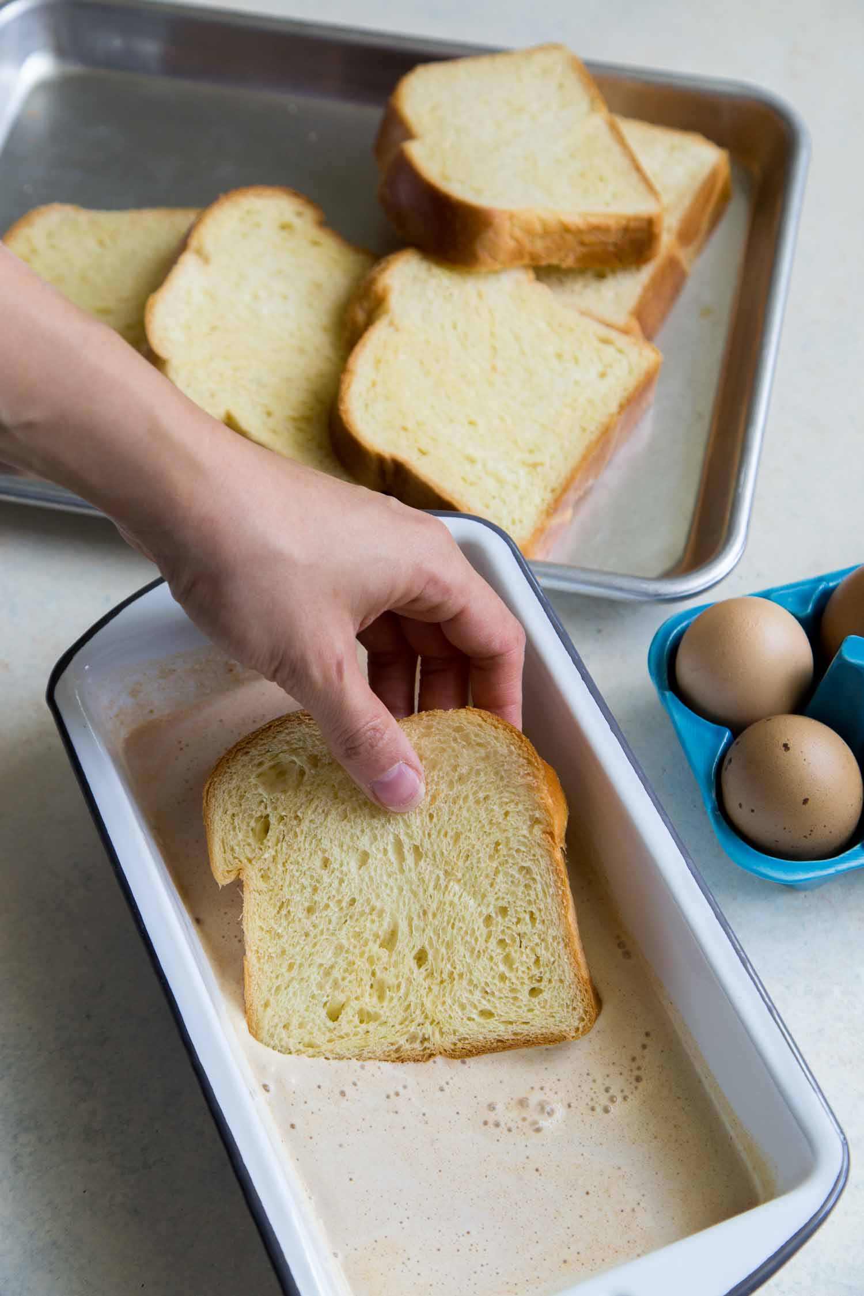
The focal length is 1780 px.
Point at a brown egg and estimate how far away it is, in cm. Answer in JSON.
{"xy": [743, 662], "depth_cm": 55.7}
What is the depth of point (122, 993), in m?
0.556
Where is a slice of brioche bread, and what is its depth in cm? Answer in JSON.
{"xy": [402, 894], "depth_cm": 51.8}
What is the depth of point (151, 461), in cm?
46.2
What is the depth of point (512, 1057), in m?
0.511
